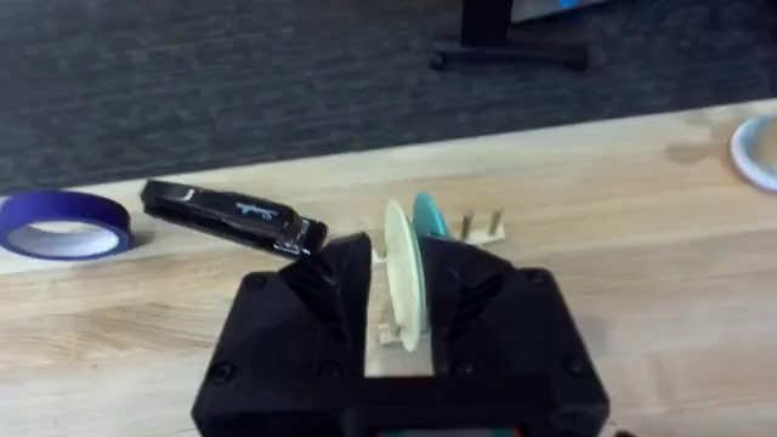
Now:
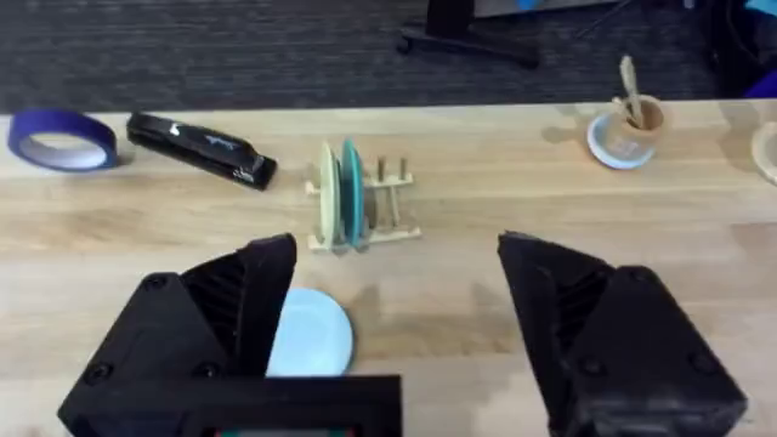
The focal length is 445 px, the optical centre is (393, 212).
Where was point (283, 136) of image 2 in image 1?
[332, 190]
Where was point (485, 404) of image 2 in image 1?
out of view
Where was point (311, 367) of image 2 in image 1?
out of view
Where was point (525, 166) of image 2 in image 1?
[651, 201]
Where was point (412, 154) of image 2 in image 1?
[500, 200]
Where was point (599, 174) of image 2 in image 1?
[757, 201]
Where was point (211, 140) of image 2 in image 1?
[244, 208]
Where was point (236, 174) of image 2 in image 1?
[277, 246]
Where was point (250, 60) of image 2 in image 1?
[279, 94]
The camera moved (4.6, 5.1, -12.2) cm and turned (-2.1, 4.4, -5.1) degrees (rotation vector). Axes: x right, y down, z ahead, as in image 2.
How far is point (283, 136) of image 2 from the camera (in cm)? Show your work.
Same point in image 1: (332, 190)
Lens distortion: small
Without the rotation = (332, 190) rotated by (2.1, -4.4, 5.1) degrees = (300, 166)
Parallax in y = 166 - 136 = 30 px
Pixels from centre = 166 - 212 = -46 px
Depth = (focal length × move down - pixels from centre × move ahead) / parallax = (445 × 5.1 - (-46) × (-12.2)) / 30 = (2269.5 - 561.2) / 30 = 1708.3 / 30 = 56.9 cm
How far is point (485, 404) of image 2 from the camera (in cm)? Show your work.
Same point in image 1: out of view, so can't triangulate
Depth ≈ 45.7 cm
